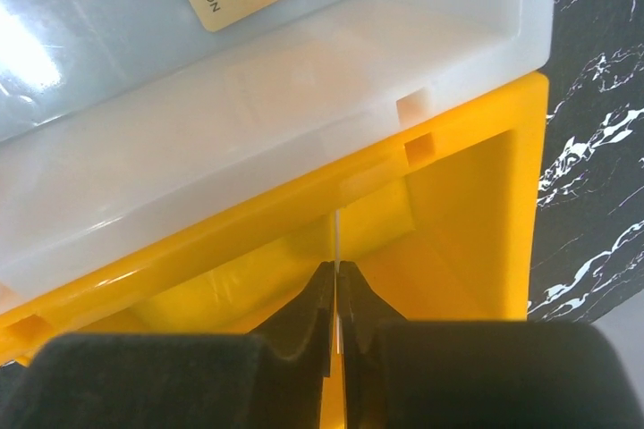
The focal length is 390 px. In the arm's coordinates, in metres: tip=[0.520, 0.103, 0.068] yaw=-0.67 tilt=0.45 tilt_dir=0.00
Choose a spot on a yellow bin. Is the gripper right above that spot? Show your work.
Yellow bin: at (418, 207)
Going straight down, the gripper lands at: (304, 211)
Offset right in the image: about 0.058 m
Offset up in the image: about -0.007 m
Image right, in the arm's axes = (cos(yaw), sin(yaw)) = (cos(-0.67), sin(-0.67)) = (0.784, -0.621)
Image up, in the arm's axes = (-sin(yaw), cos(yaw)) = (0.621, 0.784)
Move = offset right * image right + offset up * image up = 0.058 * (0.784, -0.621) + (-0.007) * (0.621, 0.784) = (0.041, -0.042) m
Goal = tip + move = (0.520, 0.103) + (0.041, -0.042) = (0.561, 0.061) m
Distance to move = sqrt(0.041^2 + (-0.042)^2) = 0.059 m
Lined up (within 0.02 m)? 0.059 >= 0.02, so no
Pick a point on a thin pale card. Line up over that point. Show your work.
Thin pale card: at (216, 20)
Going straight down, the gripper lands at: (304, 211)
Offset right in the image: about -0.026 m
Offset up in the image: about 0.083 m
Image right, in the arm's axes = (cos(yaw), sin(yaw)) = (cos(-0.67), sin(-0.67)) = (0.784, -0.621)
Image up, in the arm's axes = (-sin(yaw), cos(yaw)) = (0.621, 0.784)
Move = offset right * image right + offset up * image up = -0.026 * (0.784, -0.621) + 0.083 * (0.621, 0.784) = (0.031, 0.081) m
Goal = tip + move = (0.520, 0.103) + (0.031, 0.081) = (0.551, 0.184) m
Distance to move = sqrt(0.031^2 + 0.081^2) = 0.087 m
Lined up to begin with (within 0.02 m)? 0.087 >= 0.02, so no
